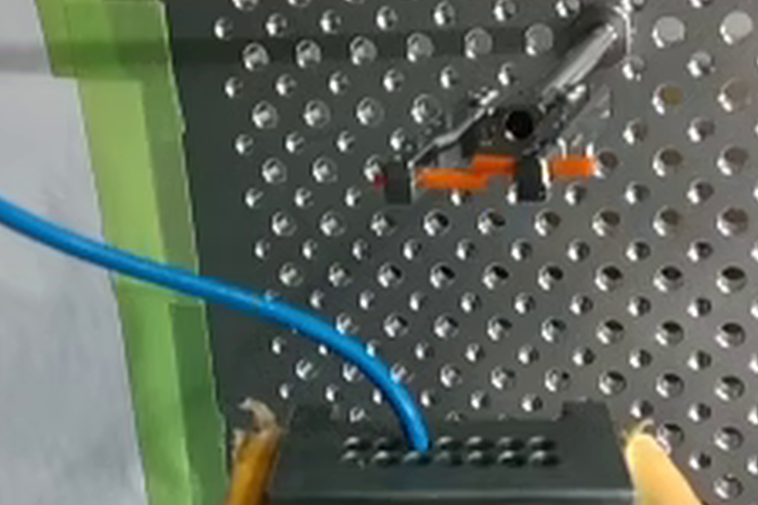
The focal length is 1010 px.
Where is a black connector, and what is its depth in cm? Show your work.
Position in the image: (449, 483)
Edges: (270, 493), (631, 488)
Apparent span = √((631 - 270)² + (493 - 488)²) = 361 px
True span ≈ 4.0 cm
Depth = focal length · true span / apparent span = 1010 · 4.0 / 361 = 11.2 cm
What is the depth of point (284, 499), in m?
0.11
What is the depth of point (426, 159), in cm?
18.4
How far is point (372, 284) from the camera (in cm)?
37.6
